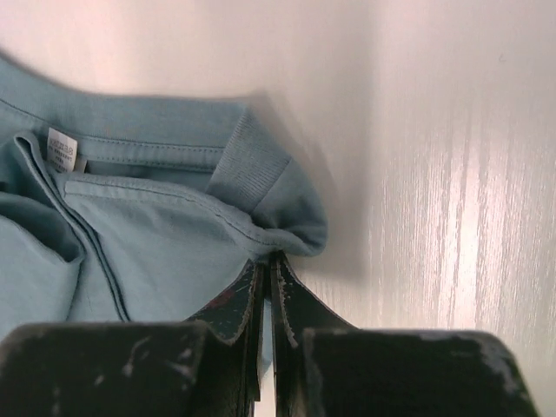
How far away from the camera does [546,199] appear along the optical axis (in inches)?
4.75

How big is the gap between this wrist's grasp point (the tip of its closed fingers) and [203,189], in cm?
4.1

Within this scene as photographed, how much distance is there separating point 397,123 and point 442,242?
50mm

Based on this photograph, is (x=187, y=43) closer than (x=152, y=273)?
Yes

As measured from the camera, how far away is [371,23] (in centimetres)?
12.2

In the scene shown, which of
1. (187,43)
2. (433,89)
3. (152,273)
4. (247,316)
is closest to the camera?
(247,316)

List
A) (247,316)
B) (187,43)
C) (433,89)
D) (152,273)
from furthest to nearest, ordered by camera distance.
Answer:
(152,273), (187,43), (433,89), (247,316)

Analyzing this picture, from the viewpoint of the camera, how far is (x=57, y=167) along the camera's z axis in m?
0.167

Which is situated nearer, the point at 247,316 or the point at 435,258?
the point at 247,316

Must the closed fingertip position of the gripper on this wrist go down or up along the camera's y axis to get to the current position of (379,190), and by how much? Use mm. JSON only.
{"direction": "up", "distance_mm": 28}

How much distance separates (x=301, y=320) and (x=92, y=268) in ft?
0.463

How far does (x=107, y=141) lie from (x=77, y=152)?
0.019 metres

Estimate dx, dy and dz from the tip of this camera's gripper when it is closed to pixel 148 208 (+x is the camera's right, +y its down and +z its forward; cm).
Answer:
(-5.4, -2.2, 0.2)

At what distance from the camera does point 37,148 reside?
0.162m

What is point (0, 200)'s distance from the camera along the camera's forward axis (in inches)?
6.62

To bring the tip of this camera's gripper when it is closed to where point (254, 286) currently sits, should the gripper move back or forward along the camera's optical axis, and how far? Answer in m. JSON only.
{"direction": "back", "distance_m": 0.048}

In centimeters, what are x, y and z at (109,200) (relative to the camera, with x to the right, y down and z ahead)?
(-7.7, -0.5, 15.5)

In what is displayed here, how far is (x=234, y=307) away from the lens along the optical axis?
8.6cm

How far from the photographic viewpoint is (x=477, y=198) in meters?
0.127

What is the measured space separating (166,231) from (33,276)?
90 millimetres

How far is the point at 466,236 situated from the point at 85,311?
19.4cm

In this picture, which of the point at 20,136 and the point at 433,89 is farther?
the point at 20,136

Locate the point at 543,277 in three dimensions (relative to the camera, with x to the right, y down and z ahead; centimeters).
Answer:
(10.0, 2.5, 12.6)

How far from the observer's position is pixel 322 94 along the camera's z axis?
0.133m

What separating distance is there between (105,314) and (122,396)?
179mm

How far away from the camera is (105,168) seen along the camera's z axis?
0.528ft

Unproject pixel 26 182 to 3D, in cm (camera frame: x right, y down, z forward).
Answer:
(-12.9, -1.5, 17.3)
